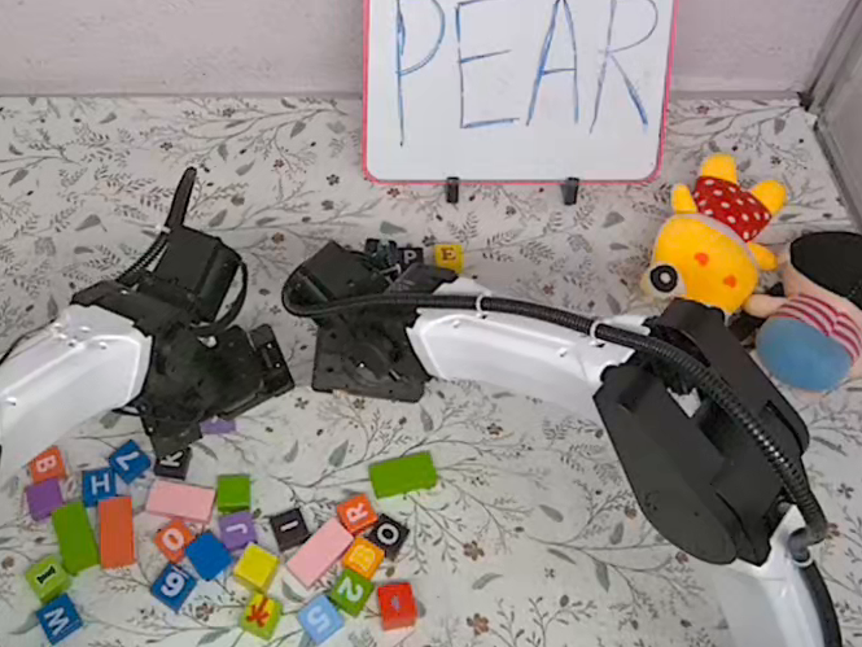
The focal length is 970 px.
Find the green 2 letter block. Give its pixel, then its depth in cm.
(350, 591), 84.0 cm
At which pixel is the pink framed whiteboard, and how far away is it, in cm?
(489, 60), 108.6 cm
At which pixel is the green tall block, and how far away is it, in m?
(75, 532), 0.878 m
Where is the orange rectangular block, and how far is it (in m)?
(116, 512), 0.893 m
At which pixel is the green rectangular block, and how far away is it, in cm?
(407, 473), 92.0 cm
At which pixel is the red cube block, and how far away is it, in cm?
(398, 606), 82.2 cm
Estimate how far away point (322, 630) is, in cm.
82.4
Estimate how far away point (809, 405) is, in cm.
96.5
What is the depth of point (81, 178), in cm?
115.7
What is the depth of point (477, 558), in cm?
87.4
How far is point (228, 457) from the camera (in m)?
0.934
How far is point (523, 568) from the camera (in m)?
0.869
